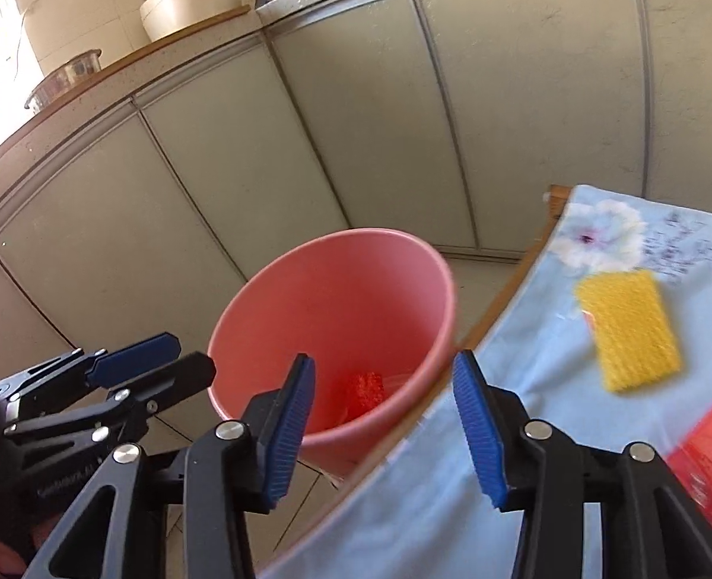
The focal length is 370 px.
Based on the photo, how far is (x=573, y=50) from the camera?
0.427 m

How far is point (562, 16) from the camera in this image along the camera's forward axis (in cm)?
39.1

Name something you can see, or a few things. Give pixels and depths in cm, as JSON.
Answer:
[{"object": "blue cloth", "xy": [442, 528], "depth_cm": 15.9}, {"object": "yellow sponge", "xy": [629, 329], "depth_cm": 17.4}]

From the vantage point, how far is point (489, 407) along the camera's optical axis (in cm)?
8.5

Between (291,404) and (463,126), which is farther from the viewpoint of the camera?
(463,126)

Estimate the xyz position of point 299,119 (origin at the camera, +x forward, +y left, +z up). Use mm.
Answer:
(835, 148, 422)

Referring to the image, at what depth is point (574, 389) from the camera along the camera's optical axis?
184 millimetres

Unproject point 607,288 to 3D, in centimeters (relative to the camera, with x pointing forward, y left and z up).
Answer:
(19.4, -16.0, -0.2)

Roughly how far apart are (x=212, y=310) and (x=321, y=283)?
0.429 metres

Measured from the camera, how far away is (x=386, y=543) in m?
0.163

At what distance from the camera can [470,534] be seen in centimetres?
15.3

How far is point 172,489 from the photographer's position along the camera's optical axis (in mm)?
66

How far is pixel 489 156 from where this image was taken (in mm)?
679

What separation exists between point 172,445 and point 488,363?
2.307ft

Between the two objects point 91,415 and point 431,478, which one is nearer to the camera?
point 91,415

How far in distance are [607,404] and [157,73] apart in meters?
0.768

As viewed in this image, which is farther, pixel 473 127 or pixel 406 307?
pixel 473 127

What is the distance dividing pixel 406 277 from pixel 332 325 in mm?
116
